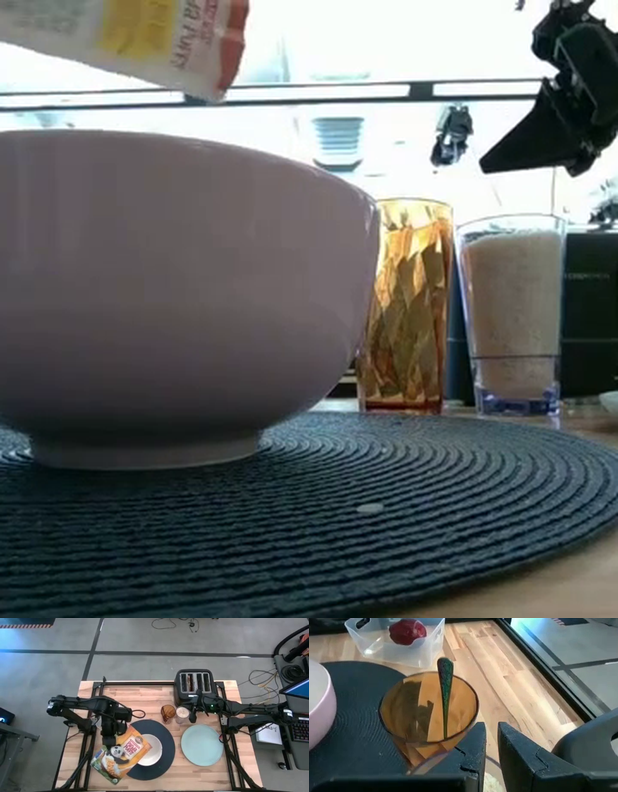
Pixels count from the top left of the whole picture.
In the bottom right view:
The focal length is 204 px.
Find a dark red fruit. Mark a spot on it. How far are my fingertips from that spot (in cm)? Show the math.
Where the fingertips would meet: at (495, 733), depth ≈ 10.9 cm
Dark red fruit: at (407, 631), depth ≈ 47.5 cm
Ahead = object depth − fingertip depth = 47.5 − 10.9 = 36.6 cm
Right of the fingertips ≈ -17.1 cm
Down from the fingertips ≈ -17.6 cm
Total distance = √(ahead² + right² + down²) = √(36.6² + (-17.1)² + (-17.6)²) = 44.1 cm
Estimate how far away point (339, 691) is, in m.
0.402
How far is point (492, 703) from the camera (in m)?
0.412
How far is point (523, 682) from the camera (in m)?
0.465
